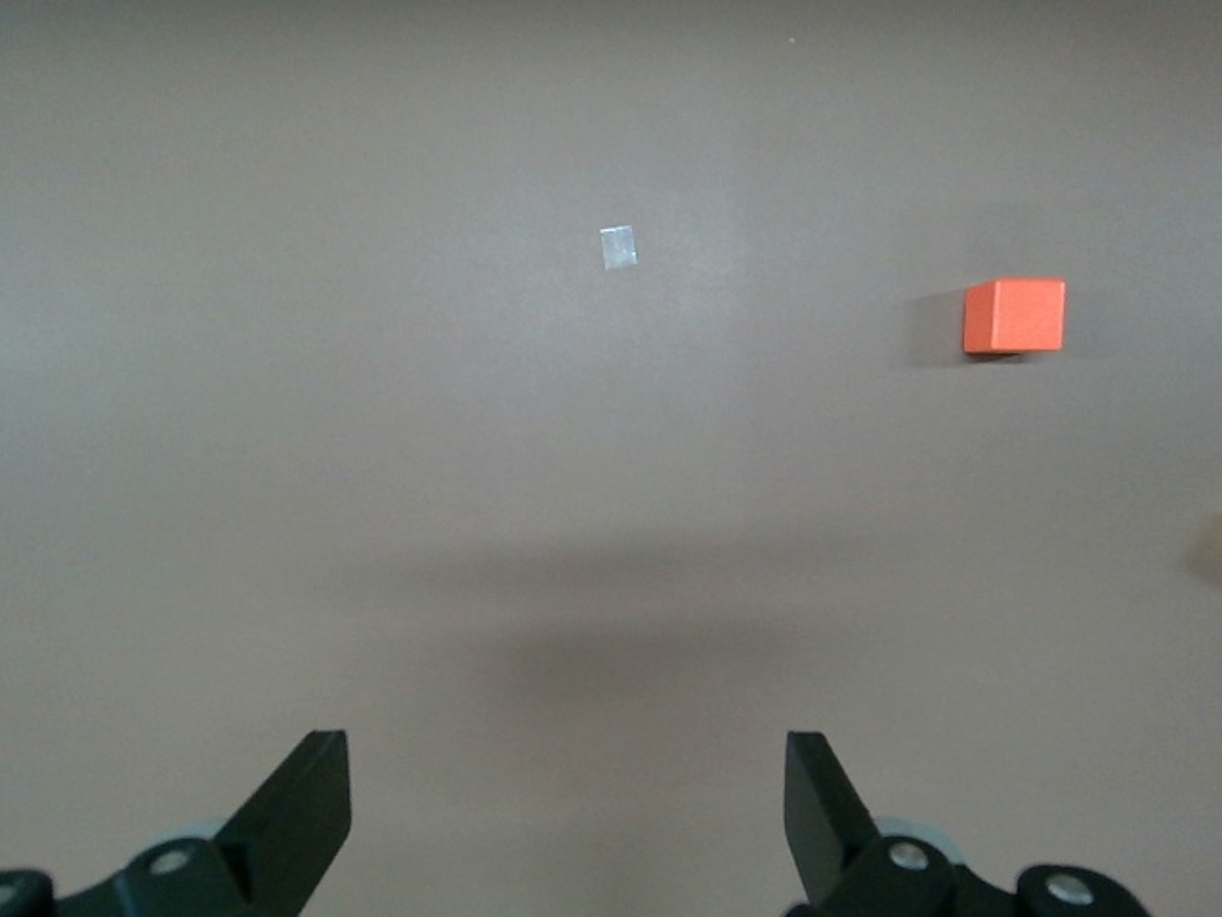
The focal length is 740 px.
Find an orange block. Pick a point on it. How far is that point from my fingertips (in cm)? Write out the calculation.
Where the fingertips would meet: at (570, 746), depth ≈ 16.4 cm
Orange block: at (1012, 314), depth ≈ 51.0 cm
Forward = object depth - fingertip depth = 51.0 - 16.4 = 34.6 cm
Right of the fingertips ≈ 28.5 cm
Down from the fingertips ≈ -16.8 cm
Distance = √(forward² + right² + down²) = √(34.6² + 28.5² + (-16.8)²) = 47.9 cm
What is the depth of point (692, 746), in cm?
59.6
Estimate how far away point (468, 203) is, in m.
0.553
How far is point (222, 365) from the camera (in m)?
0.570
